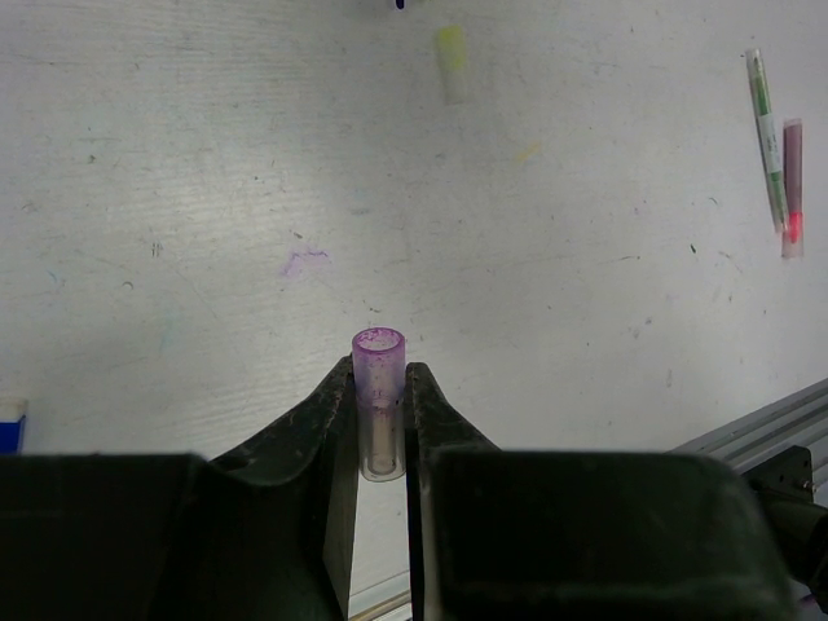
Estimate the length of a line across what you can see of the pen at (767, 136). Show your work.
Actual size ≈ 15.4 cm
Edge pixels: (753, 49), (784, 230)
Size in the image = √((784 - 753)² + (230 - 49)²) = 184 px
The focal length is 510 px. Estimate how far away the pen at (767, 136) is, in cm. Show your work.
Distance from the camera = focal length · actual size / size in the image = 510 · 15.4 / 184 = 42.7 cm
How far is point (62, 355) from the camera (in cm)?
21.7
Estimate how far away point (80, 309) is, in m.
0.219
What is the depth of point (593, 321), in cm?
35.2
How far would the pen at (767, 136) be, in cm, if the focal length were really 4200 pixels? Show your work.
Distance from the camera = focal length · actual size / size in the image = 4200 · 15.4 / 184 = 351.5 cm
